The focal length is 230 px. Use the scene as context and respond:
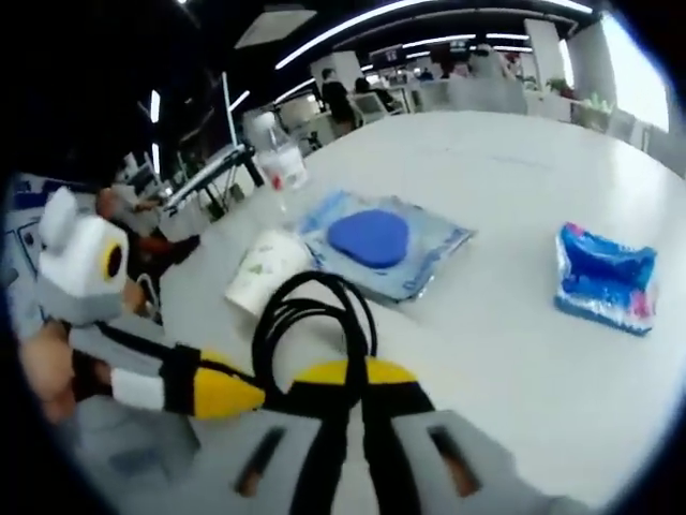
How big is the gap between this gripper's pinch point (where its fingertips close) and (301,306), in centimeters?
6.9

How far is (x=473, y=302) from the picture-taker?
15.7 centimetres

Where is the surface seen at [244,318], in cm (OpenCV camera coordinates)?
(-12.2, 6.5, 22.7)

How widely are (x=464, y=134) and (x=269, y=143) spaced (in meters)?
0.479

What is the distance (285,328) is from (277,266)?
0.188 ft

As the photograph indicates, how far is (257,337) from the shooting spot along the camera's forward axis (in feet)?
0.537

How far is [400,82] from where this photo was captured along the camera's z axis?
102.68 inches

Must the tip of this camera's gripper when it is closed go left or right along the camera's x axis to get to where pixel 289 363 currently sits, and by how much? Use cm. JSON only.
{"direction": "left", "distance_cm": 6.4}

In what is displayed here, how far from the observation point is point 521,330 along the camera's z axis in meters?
0.123

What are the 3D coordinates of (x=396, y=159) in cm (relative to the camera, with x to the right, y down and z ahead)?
(9.1, -21.3, 43.3)

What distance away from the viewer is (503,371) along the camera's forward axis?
0.110m

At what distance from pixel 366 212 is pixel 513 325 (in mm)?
208

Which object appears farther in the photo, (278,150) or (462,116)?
(462,116)

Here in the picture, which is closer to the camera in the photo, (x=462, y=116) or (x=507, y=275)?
(x=507, y=275)

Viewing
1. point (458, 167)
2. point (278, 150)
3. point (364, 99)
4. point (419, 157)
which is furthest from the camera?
point (364, 99)

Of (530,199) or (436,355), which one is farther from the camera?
(530,199)

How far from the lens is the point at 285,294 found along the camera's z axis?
6.87 inches

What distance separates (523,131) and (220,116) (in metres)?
0.864

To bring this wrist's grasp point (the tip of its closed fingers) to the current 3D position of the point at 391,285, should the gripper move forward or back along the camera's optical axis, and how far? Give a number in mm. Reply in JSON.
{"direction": "forward", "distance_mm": 55}

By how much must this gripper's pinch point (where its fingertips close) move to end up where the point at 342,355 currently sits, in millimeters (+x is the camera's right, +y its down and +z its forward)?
(-19, 18, 34)

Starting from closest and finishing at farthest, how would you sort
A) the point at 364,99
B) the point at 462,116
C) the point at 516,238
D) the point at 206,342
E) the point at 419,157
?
the point at 516,238, the point at 206,342, the point at 419,157, the point at 462,116, the point at 364,99

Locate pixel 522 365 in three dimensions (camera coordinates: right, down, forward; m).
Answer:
(0.113, 0.070, 0.106)

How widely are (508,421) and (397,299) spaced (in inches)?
4.92

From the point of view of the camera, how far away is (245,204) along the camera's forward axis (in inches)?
22.03

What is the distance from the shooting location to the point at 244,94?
3912 millimetres

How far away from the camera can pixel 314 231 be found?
0.293 m

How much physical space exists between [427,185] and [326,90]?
3.508m
